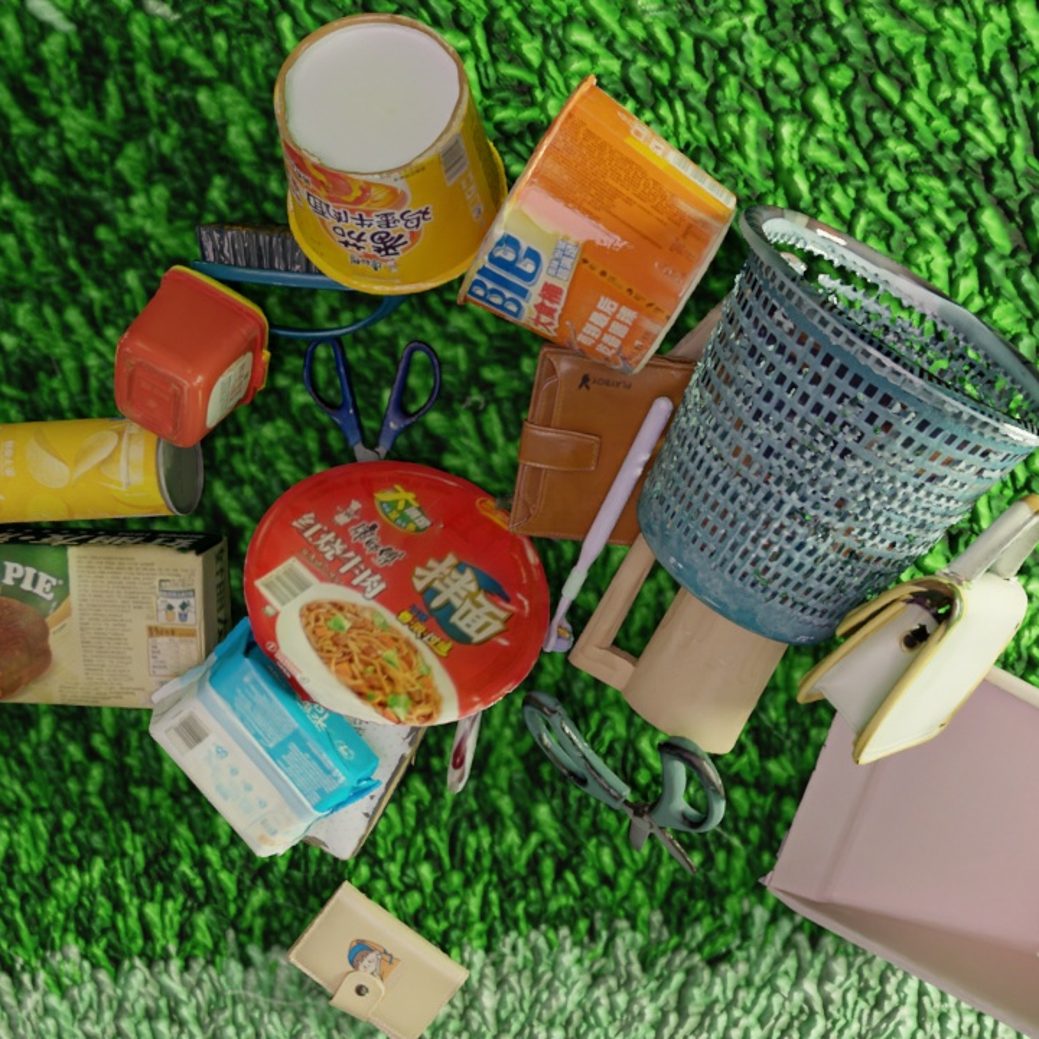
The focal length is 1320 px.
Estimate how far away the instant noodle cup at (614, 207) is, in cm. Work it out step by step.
Edge pixels: (656, 133), (537, 335)
Physical size ≈ 13.5 cm
Size in pixels = √((656 - 537)² + (335 - 133)²) = 234 px
Distance from the camera = focal length · physical size / size in pixels = 1320 · 13.5 / 234 = 76.2 cm
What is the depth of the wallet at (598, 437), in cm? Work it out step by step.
Edge pixels: (663, 355), (618, 545)
Physical size ≈ 12.5 cm
Size in pixels = √((663 - 618)² + (545 - 355)²) = 195 px
Distance from the camera = focal length · physical size / size in pixels = 1320 · 12.5 / 195 = 84.6 cm
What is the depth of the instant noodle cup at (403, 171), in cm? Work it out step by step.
Edge pixels: (385, 14), (385, 295)
Physical size ≈ 16.6 cm
Size in pixels = 295 - 14 = 281 px
Distance from the camera = focal length · physical size / size in pixels = 1320 · 16.6 / 281 = 78.0 cm
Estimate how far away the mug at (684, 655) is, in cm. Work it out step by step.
Edge pixels: (601, 597), (752, 710)
Physical size ≈ 12.4 cm
Size in pixels = √((752 - 601)² + (710 - 597)²) = 189 px
Distance from the camera = focal length · physical size / size in pixels = 1320 · 12.4 / 189 = 86.6 cm
